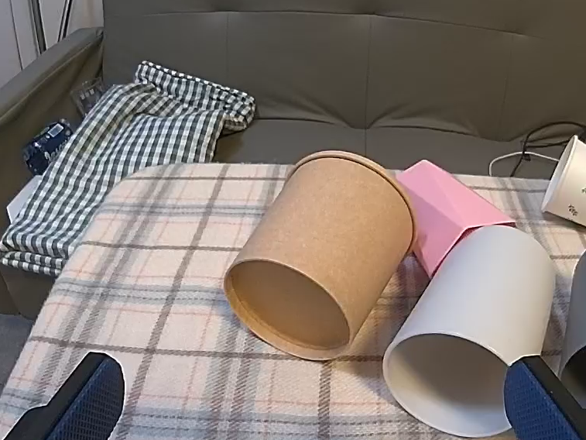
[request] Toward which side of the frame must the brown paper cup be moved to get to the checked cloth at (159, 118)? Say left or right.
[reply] left
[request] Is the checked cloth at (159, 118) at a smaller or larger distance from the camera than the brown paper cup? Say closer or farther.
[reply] farther
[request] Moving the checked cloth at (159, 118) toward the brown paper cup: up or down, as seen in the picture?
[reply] down
